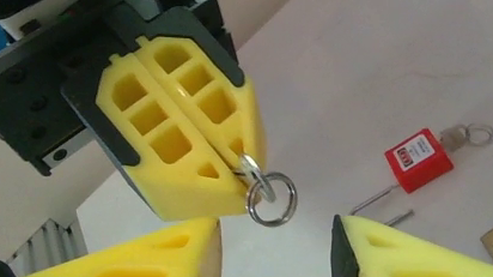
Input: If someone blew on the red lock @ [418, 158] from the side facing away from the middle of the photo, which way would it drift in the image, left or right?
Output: left
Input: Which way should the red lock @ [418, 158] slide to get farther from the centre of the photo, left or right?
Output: right
